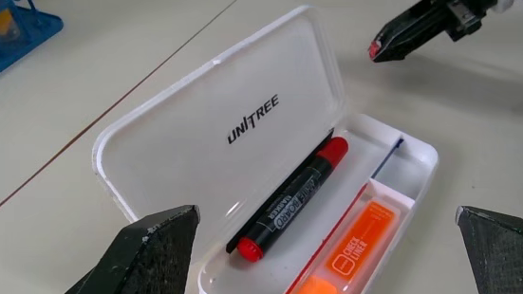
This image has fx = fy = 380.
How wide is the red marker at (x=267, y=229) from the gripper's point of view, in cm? I'd estimate 1.7 cm.
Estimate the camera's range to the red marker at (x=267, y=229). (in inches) It's 9.1 in away.
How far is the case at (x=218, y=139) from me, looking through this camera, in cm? It's 21.9 cm away.
